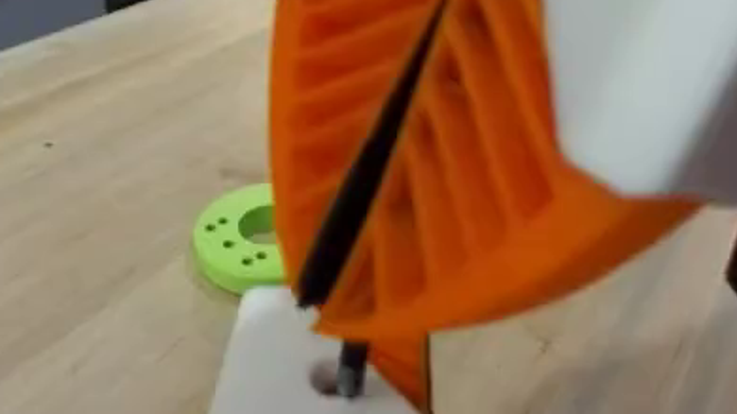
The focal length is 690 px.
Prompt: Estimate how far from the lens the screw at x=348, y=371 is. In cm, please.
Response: 15.3 cm

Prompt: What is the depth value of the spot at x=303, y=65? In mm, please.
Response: 133 mm

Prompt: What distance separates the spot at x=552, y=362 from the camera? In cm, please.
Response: 36.4 cm

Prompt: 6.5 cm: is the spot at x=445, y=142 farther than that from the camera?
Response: yes

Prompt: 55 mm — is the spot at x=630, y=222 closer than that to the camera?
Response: no

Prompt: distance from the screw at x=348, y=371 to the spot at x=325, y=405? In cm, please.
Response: 0.9 cm

